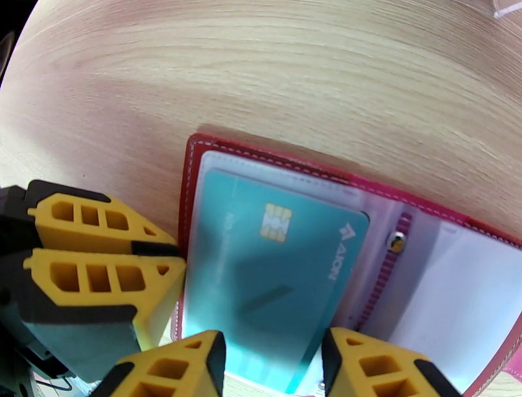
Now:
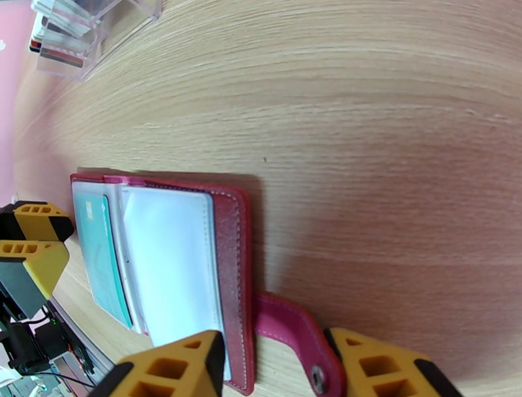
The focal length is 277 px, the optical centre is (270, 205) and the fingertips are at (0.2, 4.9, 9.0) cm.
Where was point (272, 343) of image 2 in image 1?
[505, 376]
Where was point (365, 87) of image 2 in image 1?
out of view
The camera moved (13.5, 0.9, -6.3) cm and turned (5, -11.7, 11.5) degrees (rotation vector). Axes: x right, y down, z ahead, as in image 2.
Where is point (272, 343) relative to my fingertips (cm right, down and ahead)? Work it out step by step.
Match in image 1: (505, 376)
Lens distortion: too large to triangulate
Depth ≈ 10.8 cm
Right of the camera ≈ 0.1 cm
Down from the camera ≈ 6.0 cm
Offset = (right, down, depth) - fingertips = (0.1, 6.0, 10.8) - (0.2, 4.9, 9.0) = (-0.1, 1.1, 1.8) cm
If I closed now, would that point be between the fingertips? maybe
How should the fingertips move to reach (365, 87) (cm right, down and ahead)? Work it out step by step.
Match in image 1: out of view, so can't triangulate
Depth ≈ 7.1 cm
Right of the camera ≈ 2.8 cm
Down from the camera ≈ -3.4 cm
Offset = (right, down, depth) - fingertips = (2.8, -3.4, 7.1) - (0.2, 4.9, 9.0) = (2.6, -8.3, -1.9) cm
If I closed now, would that point be between the fingertips? no
